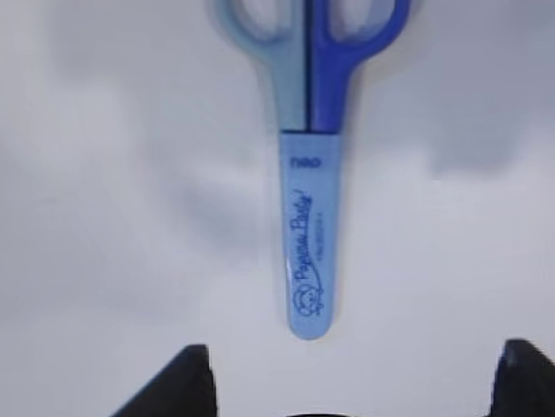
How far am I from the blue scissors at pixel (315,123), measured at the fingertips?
8.6cm

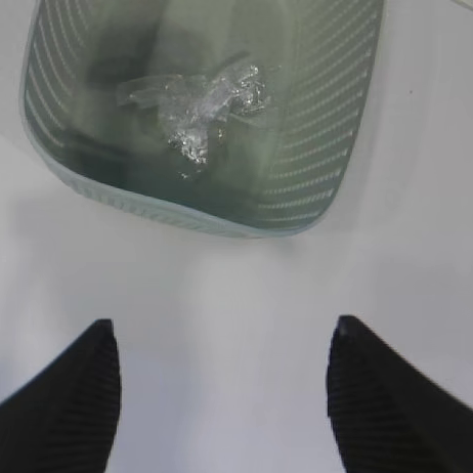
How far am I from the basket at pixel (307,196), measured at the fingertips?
15.6cm

